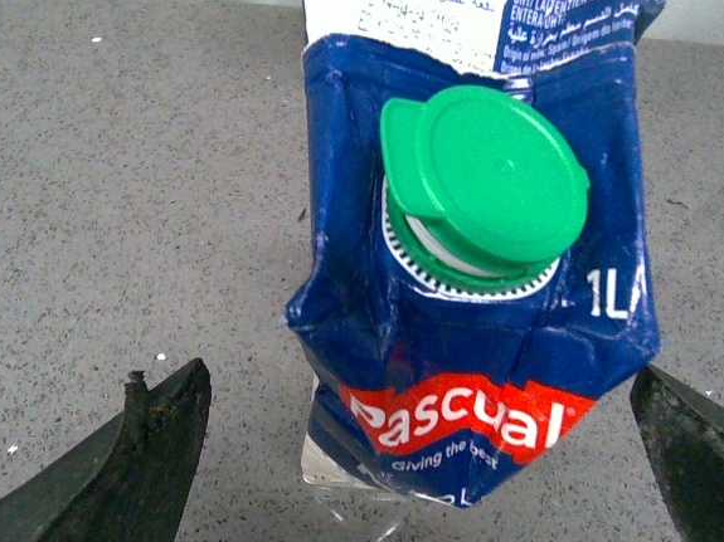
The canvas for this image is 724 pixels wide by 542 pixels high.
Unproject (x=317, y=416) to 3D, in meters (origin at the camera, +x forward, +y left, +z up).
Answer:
(0.117, 0.010, -0.034)

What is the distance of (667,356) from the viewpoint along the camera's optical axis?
279 millimetres

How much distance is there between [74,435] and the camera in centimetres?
23.6

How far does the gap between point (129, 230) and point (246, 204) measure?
70mm

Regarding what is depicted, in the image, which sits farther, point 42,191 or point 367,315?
point 42,191

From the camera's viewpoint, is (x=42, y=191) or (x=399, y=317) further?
(x=42, y=191)

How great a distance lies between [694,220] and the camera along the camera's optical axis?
0.335 metres

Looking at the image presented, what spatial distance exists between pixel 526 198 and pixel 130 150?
324 millimetres

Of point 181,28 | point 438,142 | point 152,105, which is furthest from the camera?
point 181,28

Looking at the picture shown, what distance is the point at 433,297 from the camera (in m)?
0.079

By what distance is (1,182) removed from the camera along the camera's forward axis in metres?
0.314

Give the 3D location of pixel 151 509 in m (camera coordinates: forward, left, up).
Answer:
(0.078, 0.033, -0.038)

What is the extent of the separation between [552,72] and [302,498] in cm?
20.7

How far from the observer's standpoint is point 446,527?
0.225 metres

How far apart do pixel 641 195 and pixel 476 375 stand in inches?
1.58

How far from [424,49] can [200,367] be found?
0.230 feet

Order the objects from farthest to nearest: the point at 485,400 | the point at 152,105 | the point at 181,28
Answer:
the point at 181,28, the point at 152,105, the point at 485,400

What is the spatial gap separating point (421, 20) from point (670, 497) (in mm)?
95

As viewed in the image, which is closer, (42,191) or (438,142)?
(438,142)

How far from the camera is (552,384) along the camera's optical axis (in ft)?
0.271

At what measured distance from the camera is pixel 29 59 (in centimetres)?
37.7

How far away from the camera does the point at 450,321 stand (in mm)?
81

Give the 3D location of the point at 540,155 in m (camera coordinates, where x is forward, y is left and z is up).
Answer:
(0.076, -0.027, 0.017)
